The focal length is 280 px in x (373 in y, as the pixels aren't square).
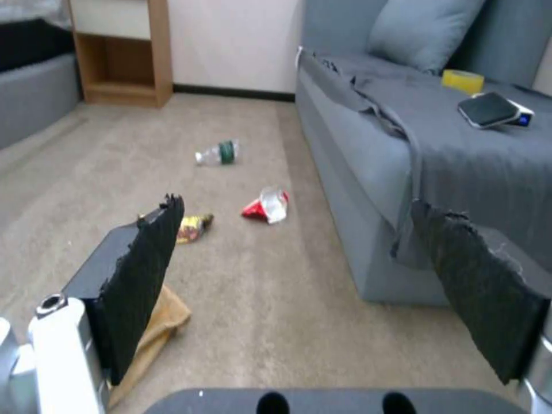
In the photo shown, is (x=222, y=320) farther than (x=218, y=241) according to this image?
No

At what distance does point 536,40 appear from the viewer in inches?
37.87

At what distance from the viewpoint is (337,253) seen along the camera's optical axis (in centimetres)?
76.9

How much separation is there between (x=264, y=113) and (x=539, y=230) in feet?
4.53

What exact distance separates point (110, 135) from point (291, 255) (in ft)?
3.19

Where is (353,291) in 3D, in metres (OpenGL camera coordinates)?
(0.179, -0.147, -0.668)

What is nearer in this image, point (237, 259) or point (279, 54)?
point (237, 259)

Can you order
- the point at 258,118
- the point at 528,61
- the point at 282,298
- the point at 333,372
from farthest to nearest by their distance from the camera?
the point at 258,118 → the point at 528,61 → the point at 282,298 → the point at 333,372

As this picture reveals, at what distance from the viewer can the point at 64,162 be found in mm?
1015

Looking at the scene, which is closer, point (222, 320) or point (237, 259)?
point (222, 320)

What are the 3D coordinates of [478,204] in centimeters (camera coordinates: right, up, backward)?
(34.3, 0.6, -48.0)

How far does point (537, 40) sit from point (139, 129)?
62.82 inches

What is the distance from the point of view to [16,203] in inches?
31.84

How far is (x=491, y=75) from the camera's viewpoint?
108.1cm

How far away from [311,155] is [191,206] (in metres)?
0.58

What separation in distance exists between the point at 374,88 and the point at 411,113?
18.0 centimetres

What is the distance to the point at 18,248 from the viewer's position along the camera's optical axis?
67.8cm

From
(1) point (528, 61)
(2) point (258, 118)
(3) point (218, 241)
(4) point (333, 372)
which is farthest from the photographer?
(2) point (258, 118)

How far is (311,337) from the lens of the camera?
56.4 cm

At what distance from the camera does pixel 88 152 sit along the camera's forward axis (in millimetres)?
1095

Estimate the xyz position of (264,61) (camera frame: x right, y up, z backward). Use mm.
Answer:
(-91, 724, -1834)

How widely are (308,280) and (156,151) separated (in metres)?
0.81

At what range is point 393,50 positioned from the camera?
134.3 centimetres
